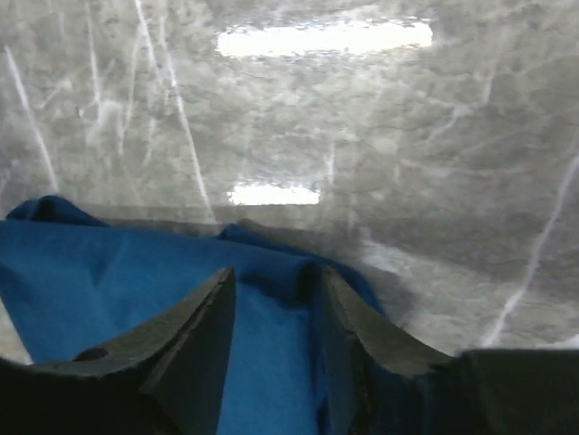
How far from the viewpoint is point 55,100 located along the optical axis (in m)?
0.219

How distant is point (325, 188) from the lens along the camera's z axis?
16.5 centimetres

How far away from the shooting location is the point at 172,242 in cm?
18.5

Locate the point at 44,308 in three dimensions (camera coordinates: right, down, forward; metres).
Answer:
(-0.141, 0.053, 0.244)

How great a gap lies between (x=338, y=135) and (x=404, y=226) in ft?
0.135

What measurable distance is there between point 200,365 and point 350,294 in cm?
4.4

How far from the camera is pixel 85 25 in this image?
19.1 centimetres

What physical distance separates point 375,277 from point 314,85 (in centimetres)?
7.7

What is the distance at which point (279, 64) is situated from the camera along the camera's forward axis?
15.5 centimetres

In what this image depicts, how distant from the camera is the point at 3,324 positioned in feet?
1.177

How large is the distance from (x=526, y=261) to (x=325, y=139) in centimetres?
8.0

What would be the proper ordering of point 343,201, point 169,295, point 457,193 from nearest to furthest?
1. point 457,193
2. point 343,201
3. point 169,295

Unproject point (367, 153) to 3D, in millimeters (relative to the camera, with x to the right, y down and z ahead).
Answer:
(28, -23, 152)

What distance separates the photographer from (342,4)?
0.137 m

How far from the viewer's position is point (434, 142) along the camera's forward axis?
0.140 meters

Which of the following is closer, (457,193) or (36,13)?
(457,193)

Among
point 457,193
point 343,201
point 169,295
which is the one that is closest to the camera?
point 457,193

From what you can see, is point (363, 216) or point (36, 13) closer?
point (363, 216)

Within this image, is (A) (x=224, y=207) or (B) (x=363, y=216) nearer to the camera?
(B) (x=363, y=216)

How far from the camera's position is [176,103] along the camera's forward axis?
0.183m

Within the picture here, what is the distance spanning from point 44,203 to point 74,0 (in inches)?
4.57

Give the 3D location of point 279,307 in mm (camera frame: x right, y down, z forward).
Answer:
(-4, 33, 156)

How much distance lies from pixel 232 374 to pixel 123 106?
0.434 feet
